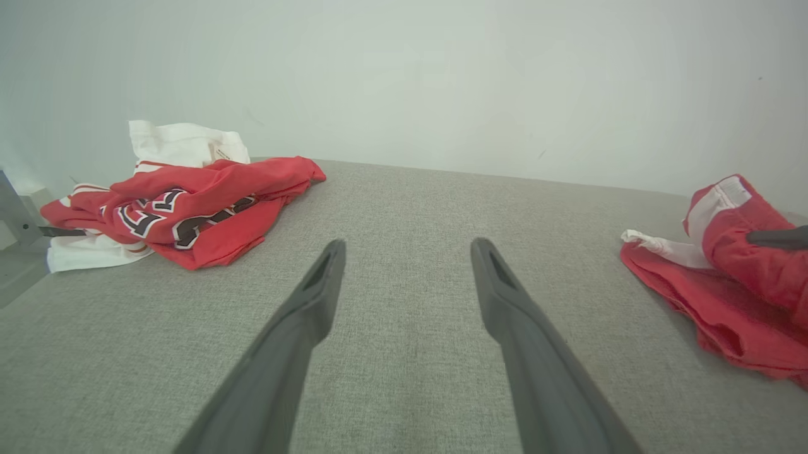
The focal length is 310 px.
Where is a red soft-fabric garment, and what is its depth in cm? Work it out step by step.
Location: (197, 212)
Endpoints: (179, 167), (191, 269)
Apparent span = sqrt((191 - 179)^2 + (269 - 167)^2) = 103 px
Real span ≈ 8.5 cm
Distance = focal length * real span / apparent span = 310 * 8.5 / 103 = 25.6 cm
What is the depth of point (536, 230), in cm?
32.8
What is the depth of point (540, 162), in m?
0.640
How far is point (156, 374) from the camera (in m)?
0.184
